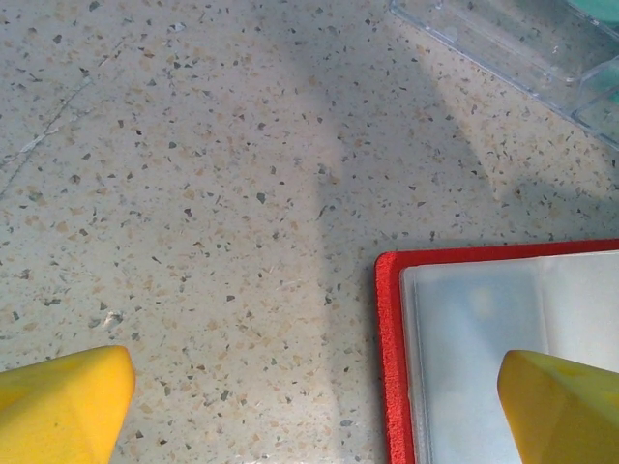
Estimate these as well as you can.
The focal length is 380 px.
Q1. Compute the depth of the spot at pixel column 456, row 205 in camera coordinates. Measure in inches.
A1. It's about 6.4in away.

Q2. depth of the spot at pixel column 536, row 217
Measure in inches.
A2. Looks like 6.7in.

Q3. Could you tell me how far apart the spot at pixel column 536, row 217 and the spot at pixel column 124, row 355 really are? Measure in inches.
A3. Best guess: 6.7in.

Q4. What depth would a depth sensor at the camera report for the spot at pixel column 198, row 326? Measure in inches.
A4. Roughly 5.4in.

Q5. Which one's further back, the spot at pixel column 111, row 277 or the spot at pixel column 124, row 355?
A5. The spot at pixel column 111, row 277.

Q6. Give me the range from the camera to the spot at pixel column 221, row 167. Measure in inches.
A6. Depth: 5.7in.

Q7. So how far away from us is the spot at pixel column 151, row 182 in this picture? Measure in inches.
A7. Close to 5.5in.

